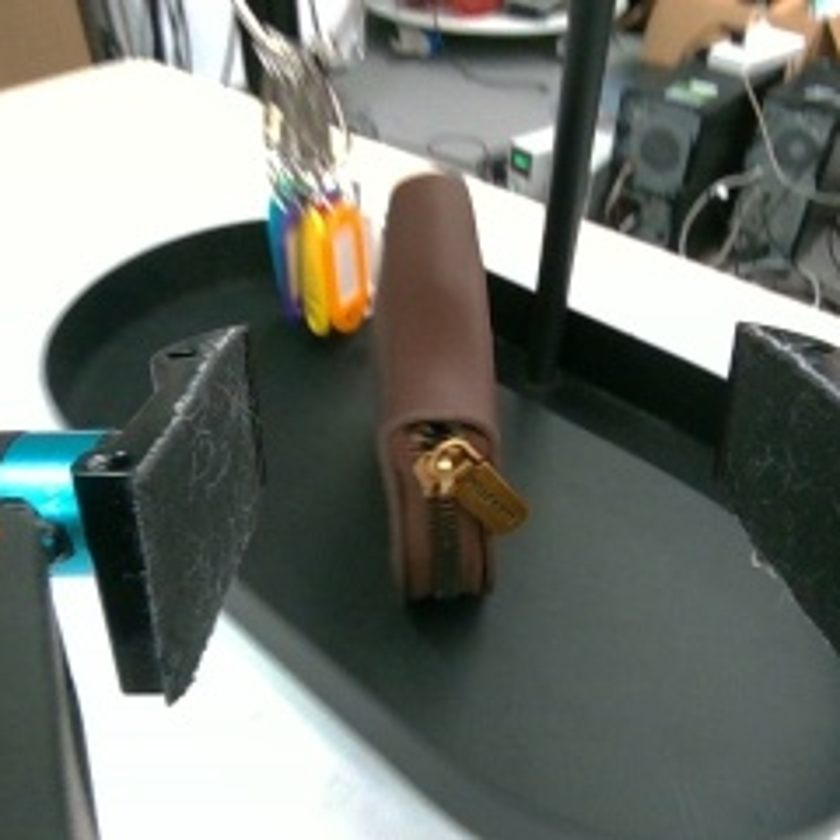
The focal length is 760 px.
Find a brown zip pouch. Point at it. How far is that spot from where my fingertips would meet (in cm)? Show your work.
Where the fingertips would meet: at (490, 463), depth ~ 11.2 cm
Brown zip pouch: at (439, 404), depth ~ 15.2 cm
Forward = object depth - fingertip depth = 15.2 - 11.2 = 4.0 cm
Right of the fingertips ~ -0.7 cm
Down from the fingertips ~ -0.9 cm
Distance = sqrt(forward**2 + right**2 + down**2) = sqrt(4.0**2 + (-0.7)**2 + (-0.9)**2) = 4.2 cm
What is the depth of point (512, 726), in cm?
18.8
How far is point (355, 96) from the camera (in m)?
2.349
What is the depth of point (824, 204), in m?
1.512
